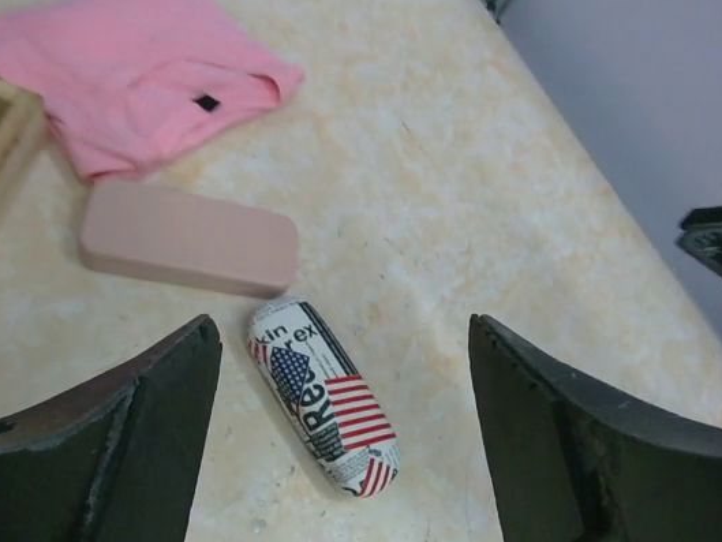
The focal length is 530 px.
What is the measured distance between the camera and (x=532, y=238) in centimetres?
60.6

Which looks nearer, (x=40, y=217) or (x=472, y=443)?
(x=40, y=217)

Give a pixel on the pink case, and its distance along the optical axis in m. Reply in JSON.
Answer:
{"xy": [189, 238], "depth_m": 0.403}

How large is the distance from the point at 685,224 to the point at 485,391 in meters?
0.239

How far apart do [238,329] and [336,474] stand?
13.2cm

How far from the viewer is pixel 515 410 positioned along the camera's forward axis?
0.359 ft

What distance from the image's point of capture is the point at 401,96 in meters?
0.626

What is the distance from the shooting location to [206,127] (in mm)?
474

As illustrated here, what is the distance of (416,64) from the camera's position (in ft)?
2.189

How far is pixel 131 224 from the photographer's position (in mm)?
389

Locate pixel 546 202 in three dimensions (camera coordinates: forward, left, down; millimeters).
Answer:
(646, -223, -82)

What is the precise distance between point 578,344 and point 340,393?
0.296m

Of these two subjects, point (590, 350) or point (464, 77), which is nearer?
point (590, 350)

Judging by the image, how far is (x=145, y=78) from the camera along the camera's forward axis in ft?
1.511

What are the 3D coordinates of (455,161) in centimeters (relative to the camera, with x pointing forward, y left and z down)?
(61.2, -10.7, -12.5)

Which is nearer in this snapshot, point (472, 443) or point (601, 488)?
point (601, 488)

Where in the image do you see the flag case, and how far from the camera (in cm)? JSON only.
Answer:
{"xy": [322, 396], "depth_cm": 38.0}

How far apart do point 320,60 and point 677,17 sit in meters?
0.455

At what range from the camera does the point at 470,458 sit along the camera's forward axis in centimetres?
45.2
